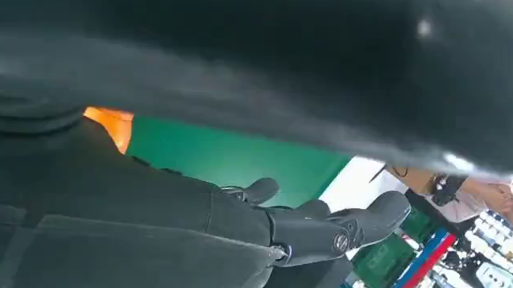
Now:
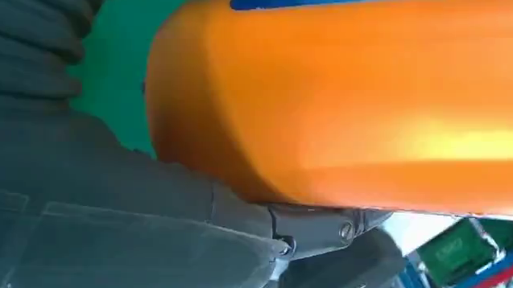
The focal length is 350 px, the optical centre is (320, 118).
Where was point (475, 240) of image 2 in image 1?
[397, 242]
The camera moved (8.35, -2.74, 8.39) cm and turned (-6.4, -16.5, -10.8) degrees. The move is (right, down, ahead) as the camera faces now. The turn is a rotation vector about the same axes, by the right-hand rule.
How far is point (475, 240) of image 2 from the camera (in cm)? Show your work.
Same point in image 1: (397, 242)
Lens distortion: small
With the camera's turn undone = (397, 242) rotated by (6.4, 16.5, 10.8) degrees = (483, 232)
Parallax in x = 483 - 475 = 8 px, too small to triangulate
Estimated depth ≈ 231.2 cm
